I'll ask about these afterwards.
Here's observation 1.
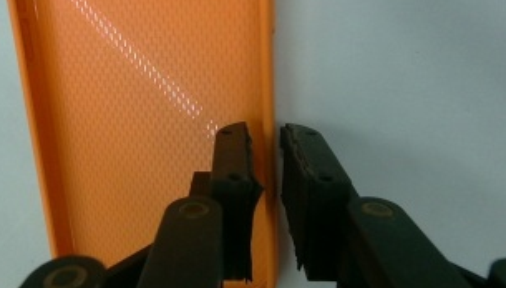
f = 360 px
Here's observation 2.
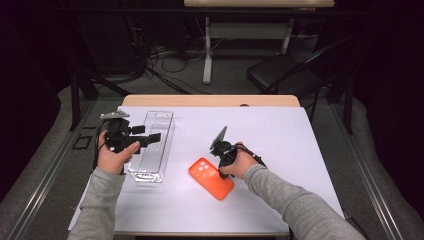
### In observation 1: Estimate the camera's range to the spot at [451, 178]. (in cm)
11.3 cm

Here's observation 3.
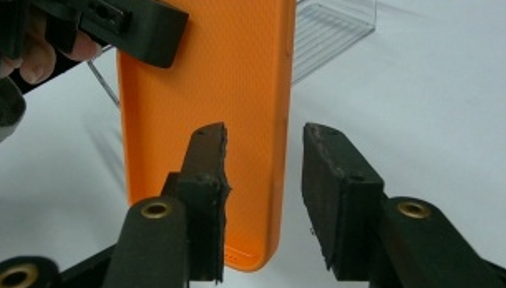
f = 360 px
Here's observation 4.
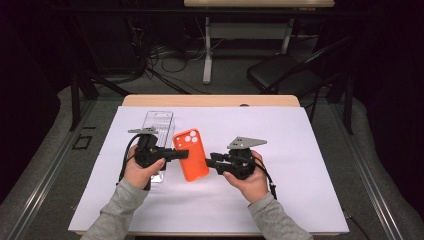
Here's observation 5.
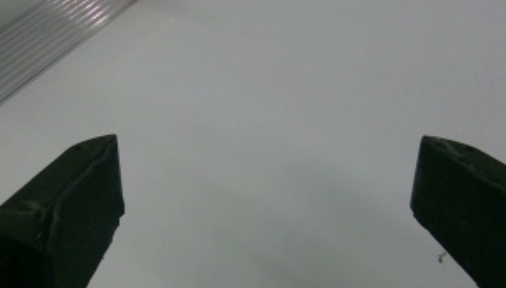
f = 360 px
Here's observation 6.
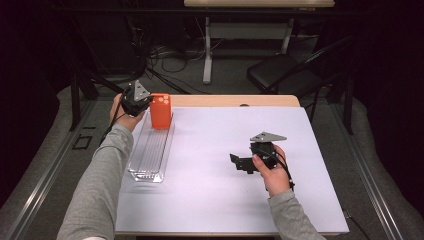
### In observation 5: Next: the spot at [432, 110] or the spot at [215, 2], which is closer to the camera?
the spot at [432, 110]

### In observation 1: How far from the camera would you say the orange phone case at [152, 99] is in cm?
11.4 cm

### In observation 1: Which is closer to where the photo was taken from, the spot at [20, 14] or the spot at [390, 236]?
the spot at [390, 236]

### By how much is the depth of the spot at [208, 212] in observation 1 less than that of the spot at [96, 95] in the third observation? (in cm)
32.1 cm

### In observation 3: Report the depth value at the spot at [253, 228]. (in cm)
17.0 cm

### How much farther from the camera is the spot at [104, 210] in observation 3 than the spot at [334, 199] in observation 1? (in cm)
20.8 cm

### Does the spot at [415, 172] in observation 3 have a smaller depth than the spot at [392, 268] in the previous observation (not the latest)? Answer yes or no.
no

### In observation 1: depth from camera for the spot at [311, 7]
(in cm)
10.4 cm

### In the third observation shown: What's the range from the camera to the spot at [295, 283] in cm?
21.5 cm

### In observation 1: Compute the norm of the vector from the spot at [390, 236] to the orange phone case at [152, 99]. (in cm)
8.2 cm

